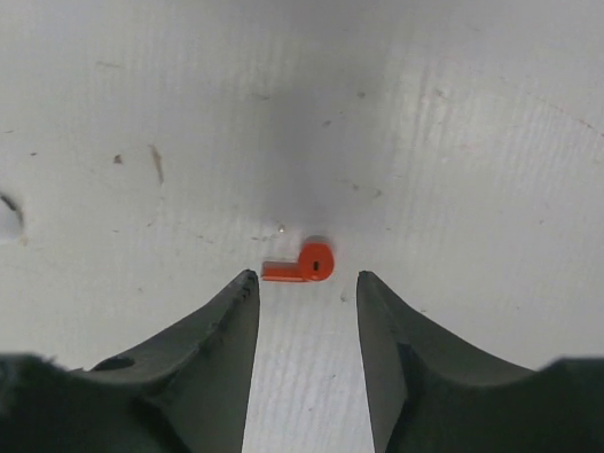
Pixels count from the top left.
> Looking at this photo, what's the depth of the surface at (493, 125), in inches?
6.7 in
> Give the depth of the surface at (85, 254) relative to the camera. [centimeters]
20.0 cm
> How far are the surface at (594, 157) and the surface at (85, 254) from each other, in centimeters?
21.7 cm
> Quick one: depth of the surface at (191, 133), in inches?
7.0 in
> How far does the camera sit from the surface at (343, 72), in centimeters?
16.6 cm
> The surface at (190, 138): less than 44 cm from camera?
yes
